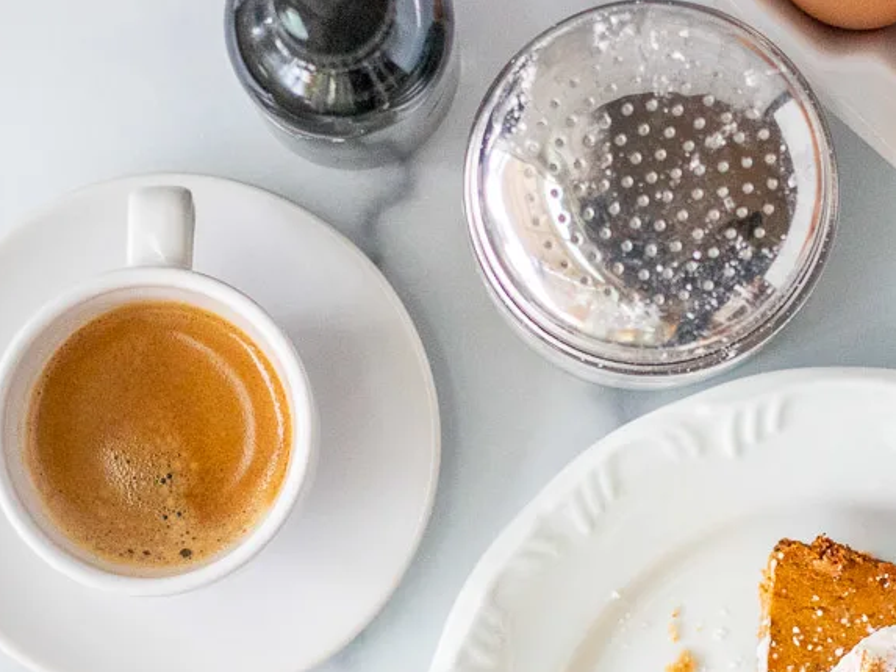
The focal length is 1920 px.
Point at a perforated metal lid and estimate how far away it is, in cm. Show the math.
Pixel: (651, 189)
Endpoints: (645, 382), (654, 0)
Apparent size = sqrt((654 - 645)**2 + (382 - 0)**2) = 382 px
Physical size ~ 8.5 cm
Depth = focal length * physical size / apparent size = 1920 * 8.5 / 382 = 42.7 cm
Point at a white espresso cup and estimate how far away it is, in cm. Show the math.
Pixel: (93, 300)
Endpoints: (99, 588), (180, 186)
Apparent size = sqrt((180 - 99)**2 + (588 - 186)**2) = 410 px
Physical size ~ 8.8 cm
Depth = focal length * physical size / apparent size = 1920 * 8.8 / 410 = 41.2 cm
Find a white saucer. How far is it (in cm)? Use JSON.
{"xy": [313, 539], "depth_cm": 44.6}
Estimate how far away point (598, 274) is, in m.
0.427
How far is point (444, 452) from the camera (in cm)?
46.3
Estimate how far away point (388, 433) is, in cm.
44.7
